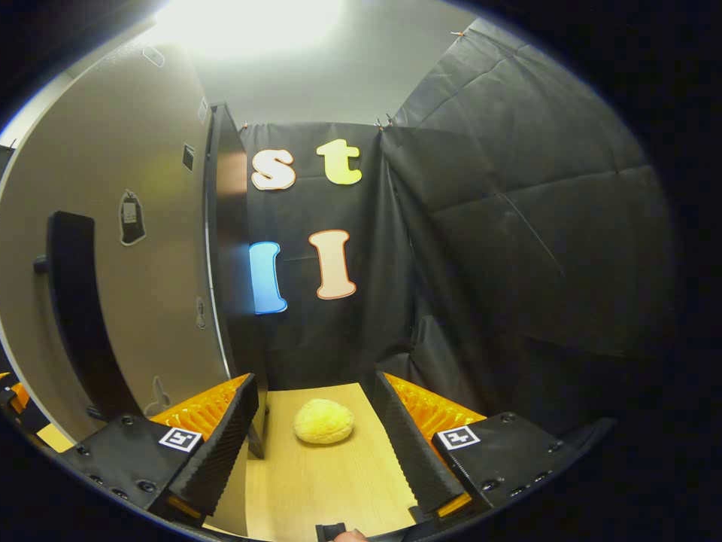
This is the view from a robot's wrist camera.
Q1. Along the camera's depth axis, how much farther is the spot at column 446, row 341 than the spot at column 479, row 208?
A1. Around 260 millimeters, I think.

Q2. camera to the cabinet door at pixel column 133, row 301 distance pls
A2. Around 118 millimeters.

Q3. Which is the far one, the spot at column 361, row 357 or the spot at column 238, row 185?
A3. It would be the spot at column 361, row 357.

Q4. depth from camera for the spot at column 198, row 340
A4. It's roughly 228 millimeters from the lens.

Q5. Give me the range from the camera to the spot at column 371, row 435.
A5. 479 millimeters or so.

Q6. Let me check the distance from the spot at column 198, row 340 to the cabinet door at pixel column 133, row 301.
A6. I get 134 millimeters.

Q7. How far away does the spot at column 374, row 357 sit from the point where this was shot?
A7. 894 millimeters, roughly.

